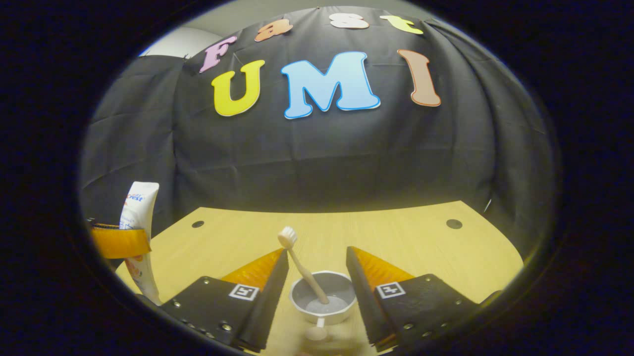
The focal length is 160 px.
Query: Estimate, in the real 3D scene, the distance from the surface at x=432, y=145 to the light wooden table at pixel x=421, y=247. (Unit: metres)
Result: The actual distance between the surface at x=432, y=145 and the light wooden table at pixel x=421, y=247 is close to 0.564 m.
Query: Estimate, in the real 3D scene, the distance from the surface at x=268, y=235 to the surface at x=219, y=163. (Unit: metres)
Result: The actual distance between the surface at x=268, y=235 and the surface at x=219, y=163 is close to 0.630 m.
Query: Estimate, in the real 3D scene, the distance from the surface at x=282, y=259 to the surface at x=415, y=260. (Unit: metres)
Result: The actual distance between the surface at x=282, y=259 and the surface at x=415, y=260 is close to 0.355 m.
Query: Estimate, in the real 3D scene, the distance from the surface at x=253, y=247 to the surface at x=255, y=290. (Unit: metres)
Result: The actual distance between the surface at x=253, y=247 and the surface at x=255, y=290 is close to 0.387 m.
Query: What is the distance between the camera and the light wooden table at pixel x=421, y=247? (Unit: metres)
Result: The range from the camera to the light wooden table at pixel x=421, y=247 is 0.349 m.
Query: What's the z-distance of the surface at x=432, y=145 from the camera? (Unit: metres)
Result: Along the camera's viewing axis, the surface at x=432, y=145 is 0.593 m out.
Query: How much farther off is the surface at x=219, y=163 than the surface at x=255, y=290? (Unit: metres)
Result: Seen from the camera, the surface at x=219, y=163 lies further off than the surface at x=255, y=290 by about 0.755 m.
